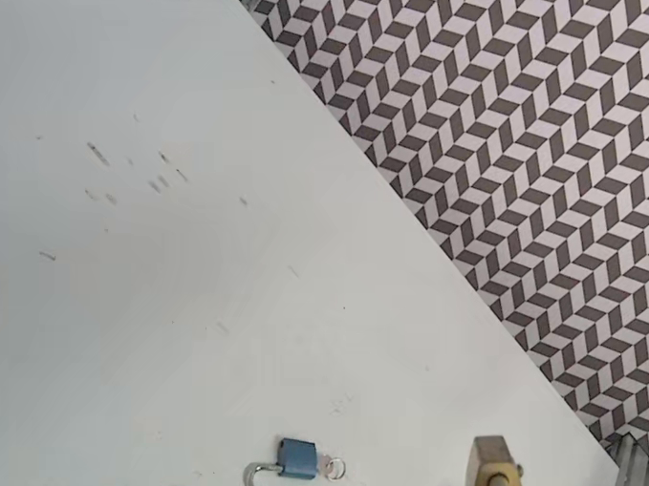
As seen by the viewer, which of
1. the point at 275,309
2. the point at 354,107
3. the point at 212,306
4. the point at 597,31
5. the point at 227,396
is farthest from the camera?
the point at 354,107

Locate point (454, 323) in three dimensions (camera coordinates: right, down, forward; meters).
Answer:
(0.142, 0.083, 0.678)

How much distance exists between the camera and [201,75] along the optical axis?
0.669 metres

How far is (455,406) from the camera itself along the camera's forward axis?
60.1 cm

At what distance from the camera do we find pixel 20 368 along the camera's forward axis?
0.418 meters

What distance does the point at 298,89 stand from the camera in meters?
0.760

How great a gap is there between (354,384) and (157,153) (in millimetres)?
238

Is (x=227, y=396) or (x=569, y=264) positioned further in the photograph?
(x=569, y=264)

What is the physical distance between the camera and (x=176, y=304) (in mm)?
500

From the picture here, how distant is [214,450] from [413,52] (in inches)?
19.62

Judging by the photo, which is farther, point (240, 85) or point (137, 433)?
point (240, 85)

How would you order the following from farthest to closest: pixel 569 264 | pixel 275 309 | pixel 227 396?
pixel 569 264
pixel 275 309
pixel 227 396

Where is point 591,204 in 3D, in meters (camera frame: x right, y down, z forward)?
(0.313, -0.041, 0.703)

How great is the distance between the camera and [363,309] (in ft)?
1.992

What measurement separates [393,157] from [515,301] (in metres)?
0.232

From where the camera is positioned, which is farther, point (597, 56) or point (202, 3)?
point (202, 3)

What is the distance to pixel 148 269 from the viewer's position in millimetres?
505

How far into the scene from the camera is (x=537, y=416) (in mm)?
666

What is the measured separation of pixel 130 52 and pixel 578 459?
22.80 inches

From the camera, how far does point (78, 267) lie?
47.7cm

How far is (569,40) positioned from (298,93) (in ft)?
1.009

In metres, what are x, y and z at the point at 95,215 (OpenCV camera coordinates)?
(-0.149, -0.016, 0.509)

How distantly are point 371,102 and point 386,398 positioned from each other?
388mm
